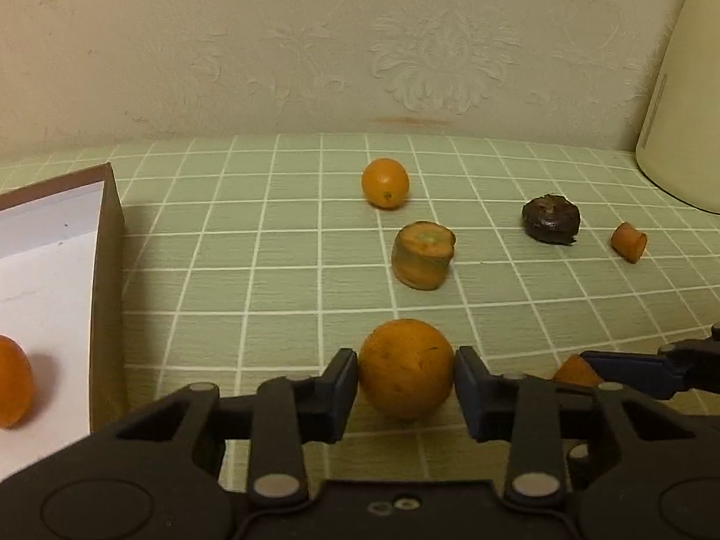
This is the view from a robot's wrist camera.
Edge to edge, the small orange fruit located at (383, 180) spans 3.1 cm.
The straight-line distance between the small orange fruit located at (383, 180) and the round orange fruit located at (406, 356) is 15.9 cm.
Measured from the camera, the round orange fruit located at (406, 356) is 14.2 cm away.
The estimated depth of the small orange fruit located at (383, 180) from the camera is 27.8 cm.
